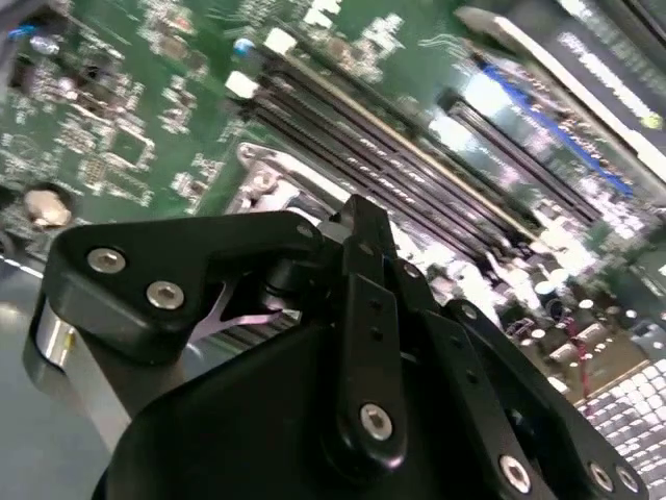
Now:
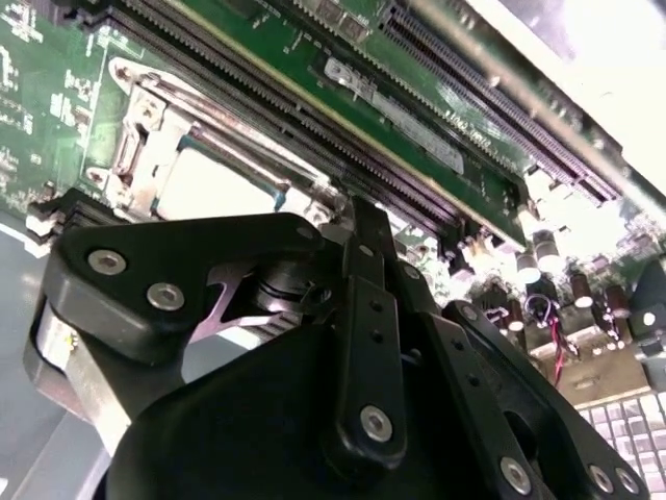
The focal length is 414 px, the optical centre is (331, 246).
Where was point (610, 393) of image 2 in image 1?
[619, 373]
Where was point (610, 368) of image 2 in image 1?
[614, 355]
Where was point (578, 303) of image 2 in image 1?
[581, 305]
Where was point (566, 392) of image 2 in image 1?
[586, 382]
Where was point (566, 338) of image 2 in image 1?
[576, 336]
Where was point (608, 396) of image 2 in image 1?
[618, 376]
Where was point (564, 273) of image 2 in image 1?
[565, 285]
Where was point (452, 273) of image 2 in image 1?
[494, 287]
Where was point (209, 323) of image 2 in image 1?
on the gripper
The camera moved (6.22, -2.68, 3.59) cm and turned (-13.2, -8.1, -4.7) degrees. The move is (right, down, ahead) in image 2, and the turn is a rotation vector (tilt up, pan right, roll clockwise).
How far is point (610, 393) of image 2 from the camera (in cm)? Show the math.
Same point in image 1: (619, 373)
Lens distortion: small
Without the rotation = (619, 373) rotated by (13.2, 8.1, 4.7) degrees = (688, 309)
Shift in y = 309 - 393 = -84 px
Pixels from centre = 309 - 246 = 63 px
Depth = (focal length * move down - pixels from centre * move ahead) / shift = (414 * (-2.68) - 63 * 3.59) / (-84) = (-1109.52 - 226.17) / (-84) = -1335.69 / (-84) = 15.9 cm
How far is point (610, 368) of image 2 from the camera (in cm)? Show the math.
Same point in image 1: (614, 355)
Lens distortion: small
Without the rotation = (614, 355) rotated by (13.2, 8.1, 4.7) degrees = (688, 290)
Shift in x = 688 - 610 = 78 px
Pixels from centre = 688 - 331 = 357 px
Depth = (focal length * move right - pixels from centre * move ahead) / shift = (414 * 6.22 - 357 * 3.59) / 78 = (2575.08 - 1281.63) / 78 = 1293.45 / 78 = 16.6 cm
